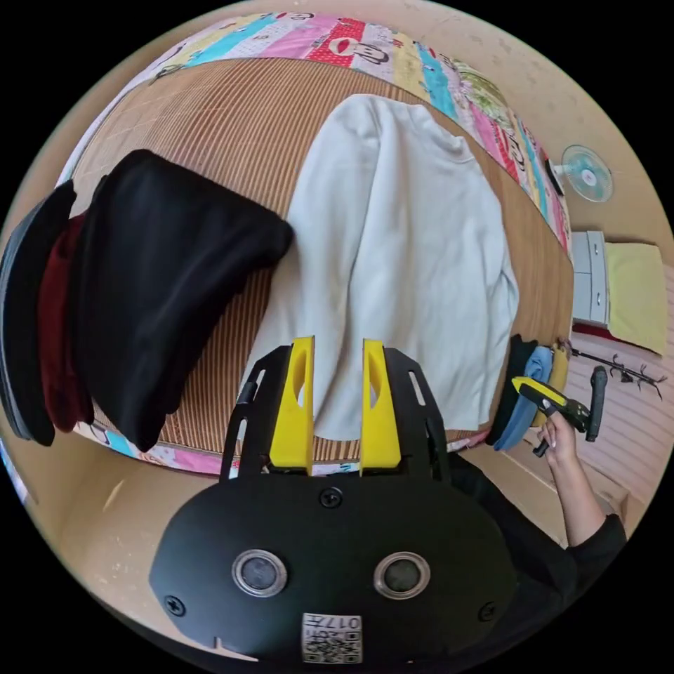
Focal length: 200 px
Could you check which is nearer to the camera, the spot at x=373, y=462 or the spot at x=340, y=167? Reply in plain English.
=> That would be the spot at x=373, y=462.
What's the range from the camera to the spot at x=260, y=175? Reply in plain English.
=> 238 millimeters or so.
Camera distance of the spot at x=255, y=276? Reply in plain English.
=> Depth: 268 millimeters.
